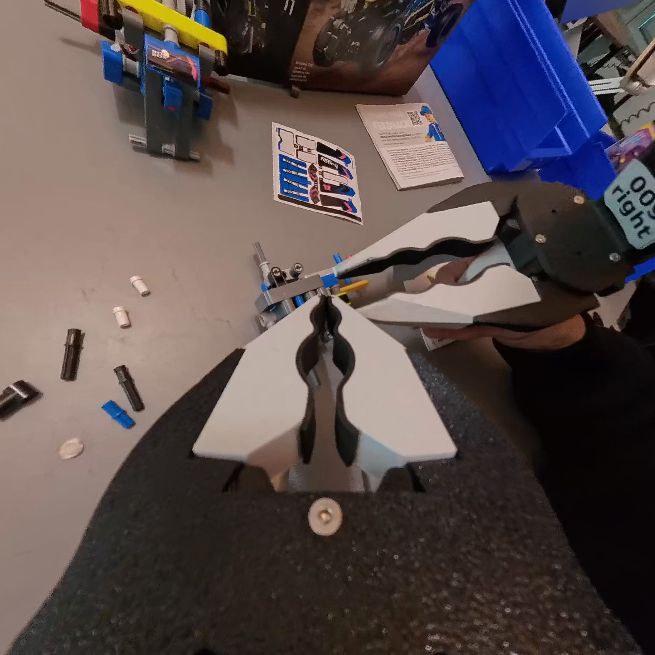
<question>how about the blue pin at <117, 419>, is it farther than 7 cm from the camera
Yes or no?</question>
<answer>Yes</answer>
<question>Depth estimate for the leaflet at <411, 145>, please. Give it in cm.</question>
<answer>The leaflet at <411, 145> sits about 31.9 cm away.</answer>
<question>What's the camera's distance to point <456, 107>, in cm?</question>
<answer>Maybe 40.7 cm.</answer>
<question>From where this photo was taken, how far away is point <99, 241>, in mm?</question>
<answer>151 mm, roughly.</answer>
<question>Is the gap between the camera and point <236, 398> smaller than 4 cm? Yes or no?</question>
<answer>No</answer>
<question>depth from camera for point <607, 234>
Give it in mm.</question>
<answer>Point <607, 234> sits about 158 mm away.</answer>
